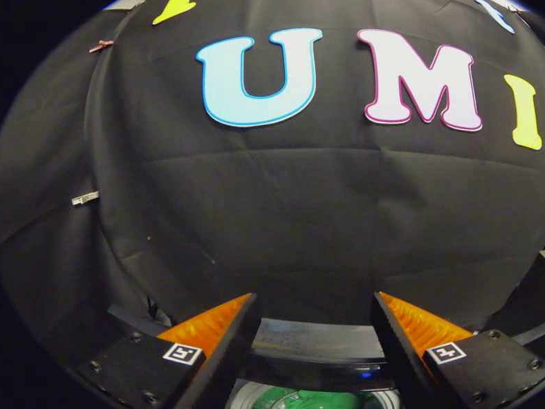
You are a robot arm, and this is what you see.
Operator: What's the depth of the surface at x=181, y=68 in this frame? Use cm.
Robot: around 41.6 cm
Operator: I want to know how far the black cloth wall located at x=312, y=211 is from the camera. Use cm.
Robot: around 45.9 cm
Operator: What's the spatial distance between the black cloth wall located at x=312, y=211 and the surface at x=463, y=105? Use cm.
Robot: around 44.1 cm
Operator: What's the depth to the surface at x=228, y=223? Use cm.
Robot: around 50.7 cm
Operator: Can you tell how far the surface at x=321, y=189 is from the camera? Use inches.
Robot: around 17.4 in
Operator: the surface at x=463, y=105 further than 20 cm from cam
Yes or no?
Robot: yes
